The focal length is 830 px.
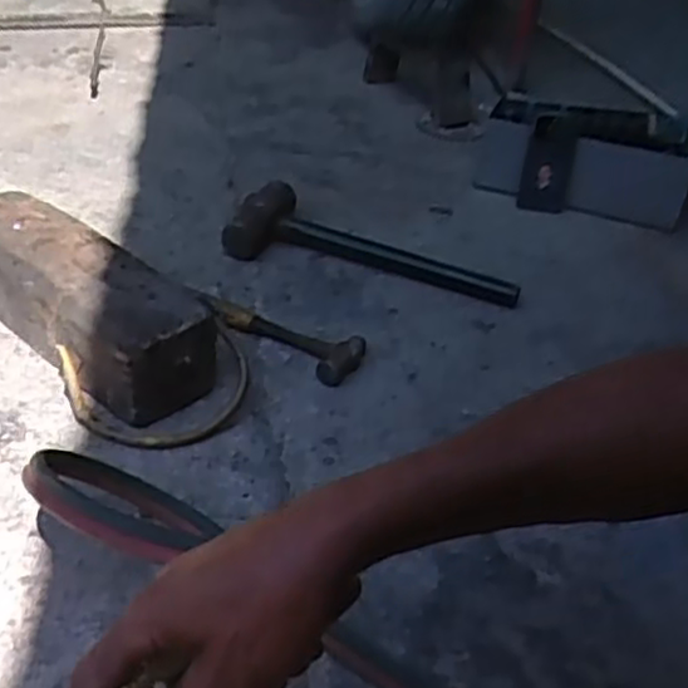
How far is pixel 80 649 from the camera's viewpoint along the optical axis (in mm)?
703

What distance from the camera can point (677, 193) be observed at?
54.08 inches

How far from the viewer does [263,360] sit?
1.039 metres

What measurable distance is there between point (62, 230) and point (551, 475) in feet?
2.613

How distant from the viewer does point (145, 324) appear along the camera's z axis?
884 mm

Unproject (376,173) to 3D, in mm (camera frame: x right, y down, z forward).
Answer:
(57, -306, 1505)

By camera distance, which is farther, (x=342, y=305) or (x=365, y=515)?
(x=342, y=305)

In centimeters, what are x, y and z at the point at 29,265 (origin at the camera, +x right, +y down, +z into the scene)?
(-37.6, -9.4, 98.7)

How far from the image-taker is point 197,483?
0.852m

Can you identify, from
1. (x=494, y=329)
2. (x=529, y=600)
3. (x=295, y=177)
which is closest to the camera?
(x=529, y=600)

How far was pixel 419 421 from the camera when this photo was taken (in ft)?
3.179

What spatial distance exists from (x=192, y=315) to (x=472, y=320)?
430mm

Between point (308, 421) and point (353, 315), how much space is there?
0.242 m

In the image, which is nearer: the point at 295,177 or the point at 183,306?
the point at 183,306

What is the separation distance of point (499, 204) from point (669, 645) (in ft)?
2.894

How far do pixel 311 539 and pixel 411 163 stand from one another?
1.276 m

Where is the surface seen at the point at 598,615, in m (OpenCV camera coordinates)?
(0.232, 0.248, 0.763)

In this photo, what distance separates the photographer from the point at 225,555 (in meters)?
0.361

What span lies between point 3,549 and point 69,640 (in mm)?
132

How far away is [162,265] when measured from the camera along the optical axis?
120.0 centimetres

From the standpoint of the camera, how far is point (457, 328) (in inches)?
45.00

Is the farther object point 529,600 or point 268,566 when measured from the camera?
point 529,600

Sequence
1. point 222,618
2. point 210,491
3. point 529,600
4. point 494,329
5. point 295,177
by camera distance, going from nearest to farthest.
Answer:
point 222,618
point 529,600
point 210,491
point 494,329
point 295,177
